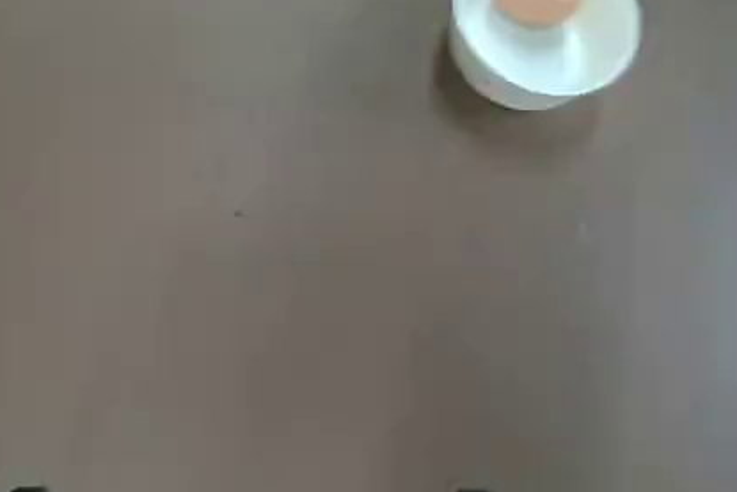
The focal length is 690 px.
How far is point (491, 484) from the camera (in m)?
0.408
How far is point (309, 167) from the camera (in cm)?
43.9
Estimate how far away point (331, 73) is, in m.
0.455
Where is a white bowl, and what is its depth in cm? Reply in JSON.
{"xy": [501, 75], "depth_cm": 41.4}
